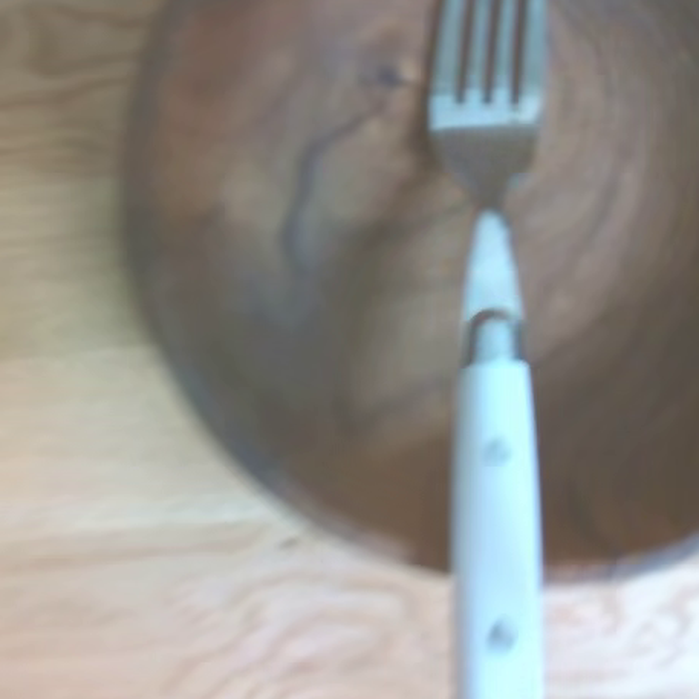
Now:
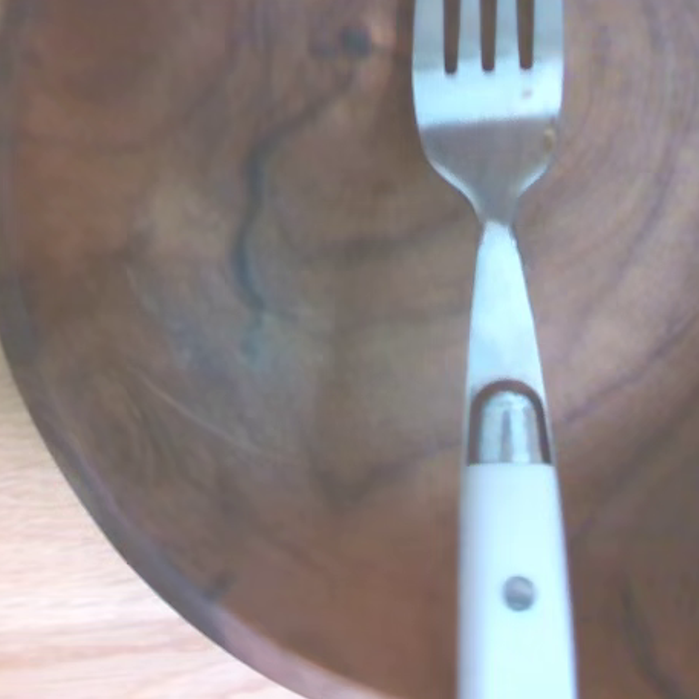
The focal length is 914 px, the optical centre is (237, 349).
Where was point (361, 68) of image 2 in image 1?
[393, 96]
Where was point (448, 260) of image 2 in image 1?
[448, 245]
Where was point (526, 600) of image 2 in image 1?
[504, 457]
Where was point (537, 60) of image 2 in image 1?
[523, 94]
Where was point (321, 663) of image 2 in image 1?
[352, 515]
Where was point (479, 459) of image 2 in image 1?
[473, 361]
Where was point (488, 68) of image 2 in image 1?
[486, 101]
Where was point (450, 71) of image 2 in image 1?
[459, 100]
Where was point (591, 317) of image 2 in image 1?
[552, 293]
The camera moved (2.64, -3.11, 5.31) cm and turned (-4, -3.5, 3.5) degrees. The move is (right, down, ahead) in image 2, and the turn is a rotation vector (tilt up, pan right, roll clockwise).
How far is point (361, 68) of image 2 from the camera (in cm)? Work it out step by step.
In image 1: (393, 96)
Lens distortion: small
With the camera's turn undone = (393, 96) rotated by (4, 3.5, -3.5) degrees = (437, 11)
Disparity in x = 437 - 361 = 76 px
Pixels from centre = 437 - 237 = 200 px
Depth = (focal length * move right - pixels from centre * move ahead) / disparity = (914 * 2.64 - 200 * 5.31) / 76 = (2412.96 - 1062) / 76 = 1350.96 / 76 = 17.8 cm
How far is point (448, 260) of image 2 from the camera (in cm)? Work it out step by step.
In image 1: (448, 245)
Lens distortion: small
With the camera's turn undone = (448, 245) rotated by (4, 3.5, -3.5) degrees = (501, 163)
Disparity in y = 163 - 260 = -97 px
Pixels from centre = 163 - 349 = -186 px
Depth = (focal length * move down - pixels from centre * move ahead) / disparity = (914 * (-3.11) - (-186) * 5.31) / (-97) = (-2842.54 - (-987.66)) / (-97) = -1854.88 / (-97) = 19.1 cm
